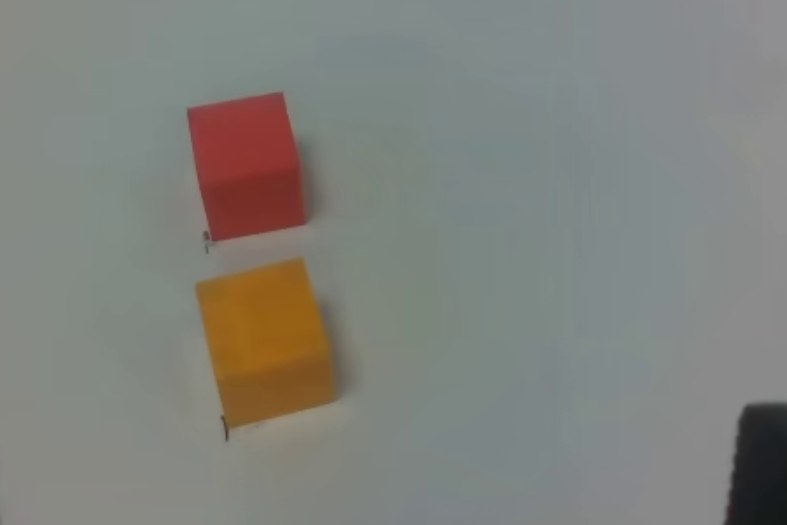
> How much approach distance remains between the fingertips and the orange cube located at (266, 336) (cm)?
Approx. 22.6 cm.
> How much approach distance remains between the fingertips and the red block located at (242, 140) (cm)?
Approx. 30.2 cm.
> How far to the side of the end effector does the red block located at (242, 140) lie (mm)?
24 mm left.
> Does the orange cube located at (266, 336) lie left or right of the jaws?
Left.
